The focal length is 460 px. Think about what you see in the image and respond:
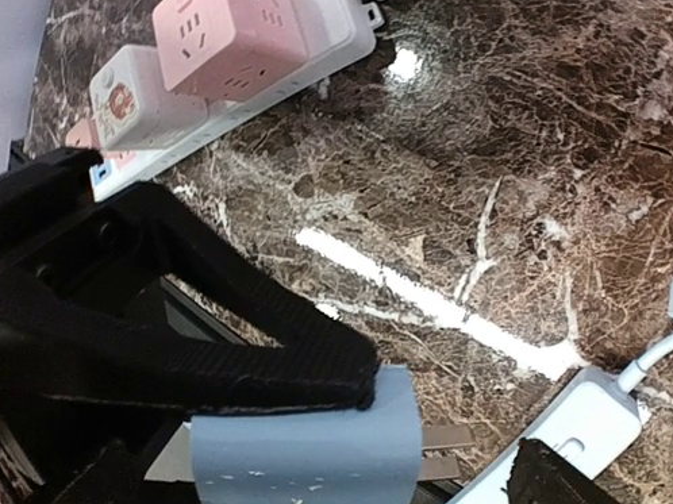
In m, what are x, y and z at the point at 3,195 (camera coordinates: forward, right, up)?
(0.091, -0.080, 0.013)

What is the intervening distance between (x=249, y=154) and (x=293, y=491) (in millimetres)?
271

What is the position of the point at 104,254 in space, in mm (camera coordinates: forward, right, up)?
(102, -56, -1)

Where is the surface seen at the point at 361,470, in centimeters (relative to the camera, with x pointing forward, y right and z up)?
(7.8, 0.5, -4.0)

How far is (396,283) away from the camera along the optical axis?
0.894ft

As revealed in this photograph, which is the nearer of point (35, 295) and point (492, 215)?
point (35, 295)

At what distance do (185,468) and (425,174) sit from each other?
357mm

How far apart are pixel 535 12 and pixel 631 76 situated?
0.198ft

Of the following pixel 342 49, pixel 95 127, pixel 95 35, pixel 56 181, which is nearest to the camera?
pixel 56 181

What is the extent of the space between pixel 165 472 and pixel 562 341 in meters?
0.404

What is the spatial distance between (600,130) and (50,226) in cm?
23.2

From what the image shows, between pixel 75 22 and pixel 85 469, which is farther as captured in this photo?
pixel 75 22

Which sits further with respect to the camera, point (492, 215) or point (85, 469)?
point (492, 215)

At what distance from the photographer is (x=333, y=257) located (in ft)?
0.965

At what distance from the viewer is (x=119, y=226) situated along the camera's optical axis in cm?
10.4

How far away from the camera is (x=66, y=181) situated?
10.7 cm

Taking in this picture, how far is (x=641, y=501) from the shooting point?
204 mm

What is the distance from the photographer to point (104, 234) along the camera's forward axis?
0.336ft

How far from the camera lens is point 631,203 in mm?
197

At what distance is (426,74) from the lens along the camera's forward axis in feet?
0.805

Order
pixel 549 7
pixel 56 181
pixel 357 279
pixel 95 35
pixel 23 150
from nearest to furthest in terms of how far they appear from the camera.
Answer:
1. pixel 56 181
2. pixel 549 7
3. pixel 357 279
4. pixel 95 35
5. pixel 23 150

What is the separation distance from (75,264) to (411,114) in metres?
0.206

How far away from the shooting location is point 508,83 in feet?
0.728
